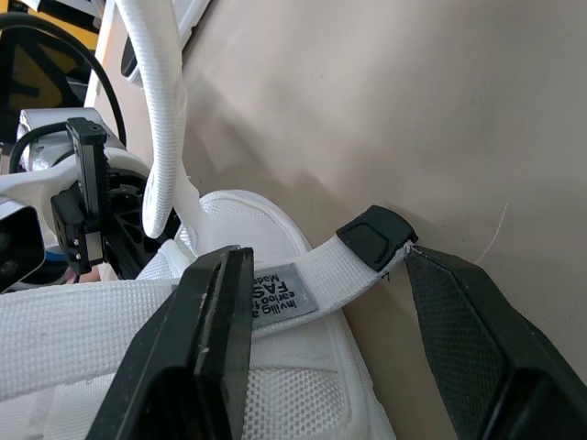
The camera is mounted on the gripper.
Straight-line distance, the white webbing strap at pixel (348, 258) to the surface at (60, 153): 19 cm.
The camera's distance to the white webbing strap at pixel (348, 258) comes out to 11 cm.
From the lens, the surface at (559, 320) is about 8 cm away.
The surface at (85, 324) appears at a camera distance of 8 cm.
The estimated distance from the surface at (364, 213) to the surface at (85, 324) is 8 cm.
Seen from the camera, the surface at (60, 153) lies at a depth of 21 cm.
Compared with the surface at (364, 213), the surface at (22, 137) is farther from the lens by 10 cm.
